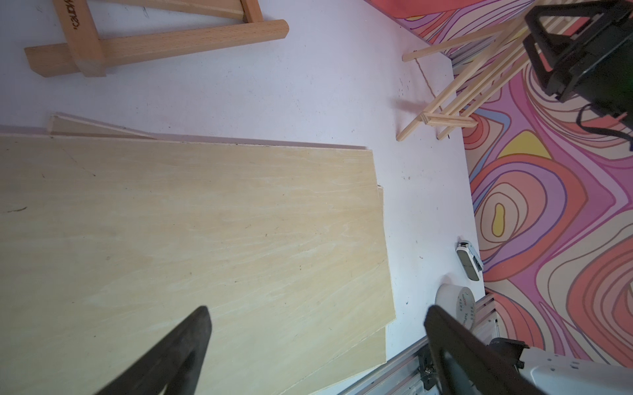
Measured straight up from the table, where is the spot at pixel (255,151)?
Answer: About 15 mm
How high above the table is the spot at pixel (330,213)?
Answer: About 15 mm
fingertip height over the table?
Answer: About 211 mm
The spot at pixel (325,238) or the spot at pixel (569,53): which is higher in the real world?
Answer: The spot at pixel (569,53)
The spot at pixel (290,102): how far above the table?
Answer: About 0 mm
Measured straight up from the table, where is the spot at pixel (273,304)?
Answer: About 16 mm
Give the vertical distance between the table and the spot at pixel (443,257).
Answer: About 0 mm
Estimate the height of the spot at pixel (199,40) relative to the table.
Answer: About 27 mm
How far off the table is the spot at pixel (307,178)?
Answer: About 16 mm
